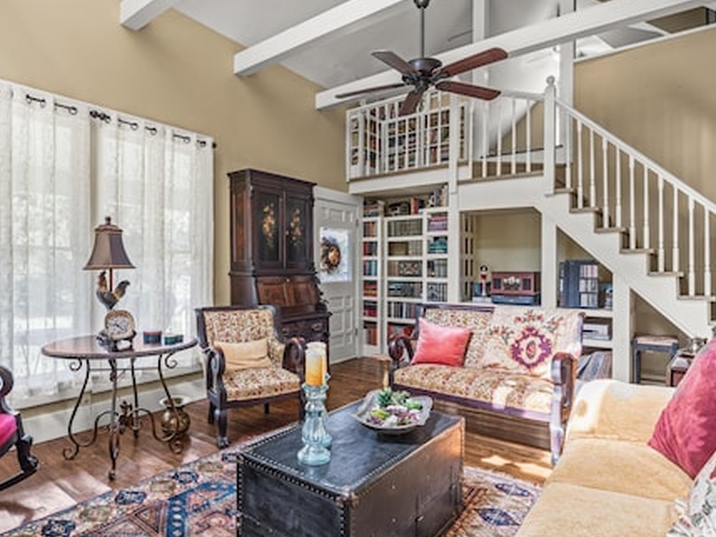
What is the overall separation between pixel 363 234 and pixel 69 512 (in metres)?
4.84

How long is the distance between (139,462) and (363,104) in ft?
16.2

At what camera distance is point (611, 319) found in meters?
4.91

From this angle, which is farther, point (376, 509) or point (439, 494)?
point (439, 494)

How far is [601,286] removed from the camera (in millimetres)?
5249

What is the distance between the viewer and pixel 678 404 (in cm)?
203

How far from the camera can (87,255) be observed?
10.7 ft

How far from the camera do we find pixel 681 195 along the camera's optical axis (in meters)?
5.12

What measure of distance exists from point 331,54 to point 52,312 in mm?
4112

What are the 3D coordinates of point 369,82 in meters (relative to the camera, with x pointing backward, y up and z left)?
(-4.84, 1.91, -0.10)

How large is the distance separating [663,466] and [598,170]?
13.1ft

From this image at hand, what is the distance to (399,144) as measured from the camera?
19.7 feet

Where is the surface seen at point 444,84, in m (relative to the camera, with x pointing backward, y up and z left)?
(-3.56, 1.36, -0.62)

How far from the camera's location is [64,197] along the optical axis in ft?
10.2

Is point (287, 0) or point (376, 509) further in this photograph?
point (287, 0)

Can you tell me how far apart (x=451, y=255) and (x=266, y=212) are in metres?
2.09

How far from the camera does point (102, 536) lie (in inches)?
77.6

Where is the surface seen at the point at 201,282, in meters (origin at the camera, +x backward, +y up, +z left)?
(-4.08, -0.13, 1.43)

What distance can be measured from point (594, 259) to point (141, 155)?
4455 mm

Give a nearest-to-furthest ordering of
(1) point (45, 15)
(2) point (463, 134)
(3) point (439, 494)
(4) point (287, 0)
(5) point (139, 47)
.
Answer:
(3) point (439, 494) < (1) point (45, 15) < (5) point (139, 47) < (4) point (287, 0) < (2) point (463, 134)

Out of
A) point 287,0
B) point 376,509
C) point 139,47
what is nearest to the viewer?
point 376,509

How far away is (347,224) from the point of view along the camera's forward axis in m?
6.13

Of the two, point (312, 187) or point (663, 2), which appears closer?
point (663, 2)
